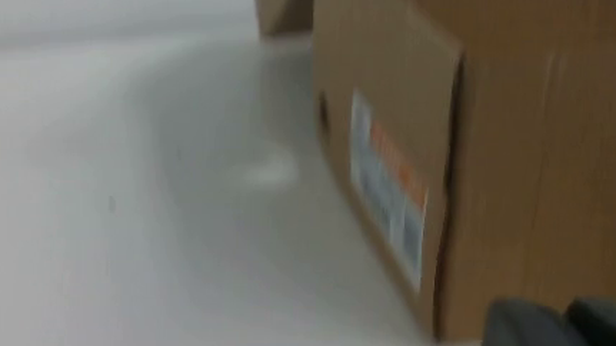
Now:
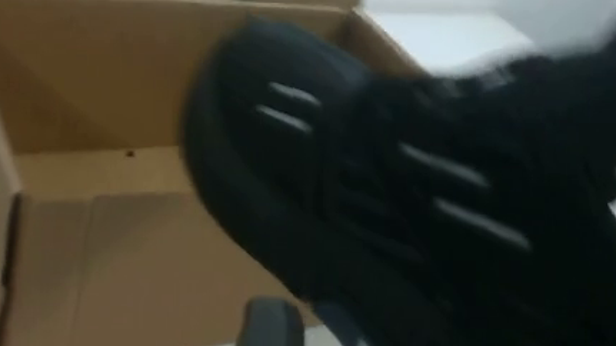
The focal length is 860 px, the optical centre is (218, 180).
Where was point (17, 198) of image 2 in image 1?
[461, 63]
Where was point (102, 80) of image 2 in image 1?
[497, 38]
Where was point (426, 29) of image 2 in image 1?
out of view
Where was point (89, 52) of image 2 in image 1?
[481, 4]
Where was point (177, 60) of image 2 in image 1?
[587, 3]
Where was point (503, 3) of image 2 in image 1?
out of view
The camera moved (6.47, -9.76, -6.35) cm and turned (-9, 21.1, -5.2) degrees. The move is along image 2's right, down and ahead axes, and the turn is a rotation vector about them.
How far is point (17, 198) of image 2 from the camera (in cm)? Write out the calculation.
In image 1: (461, 63)
Lens distortion: small
Without the rotation = (461, 63) rotated by (9, -21.1, 5.2) degrees = (156, -65)
Shift in y = -65 − 198 = -263 px
Pixels from centre = -65 − 180 = -245 px
Depth = (focal length × move down − pixels from centre × move ahead) ÷ shift = (860 × (-9.76) − (-245) × (-6.35)) ÷ (-263) = (-8393.6 − 1555.75) ÷ (-263) = -9949.35 ÷ (-263) = 37.8 cm
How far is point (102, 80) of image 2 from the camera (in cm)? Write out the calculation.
In image 1: (497, 38)
Lens distortion: small
Without the rotation = (497, 38) rotated by (9, -21.1, 5.2) degrees = (192, -84)
Shift in y = -84 − 80 = -164 px
Pixels from centre = -84 − 180 = -264 px
Depth = (focal length × move down − pixels from centre × move ahead) ÷ shift = (860 × (-9.76) − (-264) × (-6.35)) ÷ (-164) = (-8393.6 − 1676.4) ÷ (-164) = -10070 ÷ (-164) = 61.4 cm
